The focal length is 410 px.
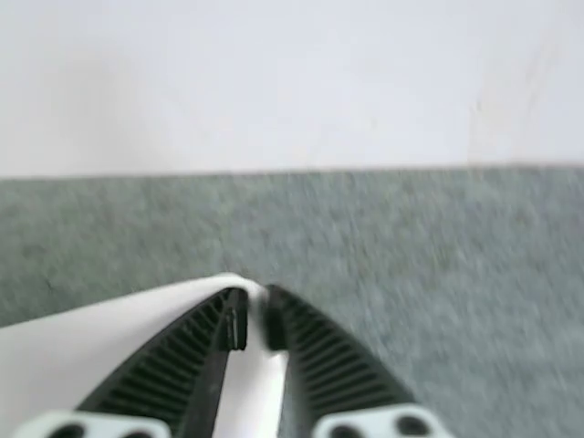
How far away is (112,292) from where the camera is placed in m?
0.250

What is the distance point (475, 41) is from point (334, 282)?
0.170 metres

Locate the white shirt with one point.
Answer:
(81, 352)

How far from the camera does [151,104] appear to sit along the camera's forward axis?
27.1 cm

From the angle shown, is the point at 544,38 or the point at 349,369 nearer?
the point at 349,369

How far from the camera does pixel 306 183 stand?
31.1 cm

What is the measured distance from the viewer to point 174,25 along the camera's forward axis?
233 mm

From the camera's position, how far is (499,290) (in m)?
0.256

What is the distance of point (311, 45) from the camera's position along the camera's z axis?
0.810 ft

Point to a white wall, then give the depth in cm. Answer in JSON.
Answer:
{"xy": [292, 83], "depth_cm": 26.6}

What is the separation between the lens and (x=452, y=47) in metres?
0.254

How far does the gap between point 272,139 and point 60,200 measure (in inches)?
6.19

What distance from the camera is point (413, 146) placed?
315 mm

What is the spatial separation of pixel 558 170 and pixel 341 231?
0.619 feet

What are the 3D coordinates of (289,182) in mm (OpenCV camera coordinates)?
(3, -24, 312)

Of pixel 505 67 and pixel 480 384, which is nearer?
pixel 480 384

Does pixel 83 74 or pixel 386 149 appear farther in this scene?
pixel 386 149

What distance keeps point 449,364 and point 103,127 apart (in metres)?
0.261

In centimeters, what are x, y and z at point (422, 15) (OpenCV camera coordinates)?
(7.8, -11.3, 23.8)
